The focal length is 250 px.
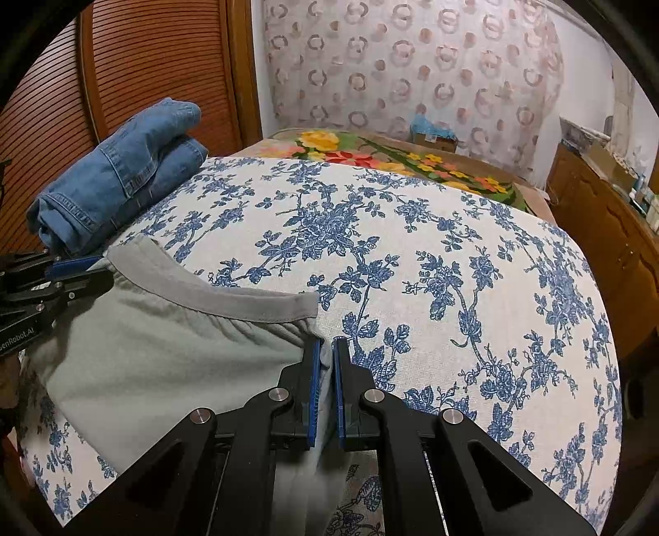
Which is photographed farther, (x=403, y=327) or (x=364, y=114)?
(x=364, y=114)

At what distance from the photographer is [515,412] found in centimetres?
11.1

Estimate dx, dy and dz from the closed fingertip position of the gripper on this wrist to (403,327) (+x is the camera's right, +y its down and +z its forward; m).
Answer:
(0.047, -0.009, 0.028)

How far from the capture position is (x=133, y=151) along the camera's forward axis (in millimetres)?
207

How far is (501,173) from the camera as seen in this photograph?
1.023m

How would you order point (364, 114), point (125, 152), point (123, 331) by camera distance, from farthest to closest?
point (364, 114)
point (125, 152)
point (123, 331)

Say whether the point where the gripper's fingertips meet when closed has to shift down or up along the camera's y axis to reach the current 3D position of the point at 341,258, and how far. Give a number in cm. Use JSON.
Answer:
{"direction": "up", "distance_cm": 5.6}

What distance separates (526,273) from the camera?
185mm

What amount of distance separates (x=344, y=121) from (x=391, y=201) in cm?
188.8

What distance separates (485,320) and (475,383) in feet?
0.166

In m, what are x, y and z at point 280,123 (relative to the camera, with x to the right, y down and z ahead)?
(-0.400, -1.390, 1.921)

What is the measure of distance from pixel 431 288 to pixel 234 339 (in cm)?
13.9

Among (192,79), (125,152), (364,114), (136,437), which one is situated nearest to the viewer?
(136,437)

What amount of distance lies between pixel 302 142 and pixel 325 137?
13.5 centimetres

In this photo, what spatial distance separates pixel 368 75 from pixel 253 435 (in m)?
2.049

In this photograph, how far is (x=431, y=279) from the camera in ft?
0.603

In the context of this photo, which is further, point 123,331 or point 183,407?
point 123,331

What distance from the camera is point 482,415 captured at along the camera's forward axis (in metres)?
0.113

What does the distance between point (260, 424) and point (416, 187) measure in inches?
11.37

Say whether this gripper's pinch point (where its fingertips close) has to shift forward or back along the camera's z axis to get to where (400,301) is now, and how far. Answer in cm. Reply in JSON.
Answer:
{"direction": "forward", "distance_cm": 4.2}

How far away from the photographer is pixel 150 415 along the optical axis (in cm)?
10.8

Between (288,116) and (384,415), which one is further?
(288,116)

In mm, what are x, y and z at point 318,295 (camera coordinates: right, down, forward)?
(-5, 8, 162)

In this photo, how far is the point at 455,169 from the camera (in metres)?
0.982

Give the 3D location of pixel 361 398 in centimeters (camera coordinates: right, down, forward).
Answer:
(1.2, 3.9, 8.1)

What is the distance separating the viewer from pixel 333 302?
0.171 m

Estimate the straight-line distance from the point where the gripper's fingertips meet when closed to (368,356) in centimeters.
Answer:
2.8
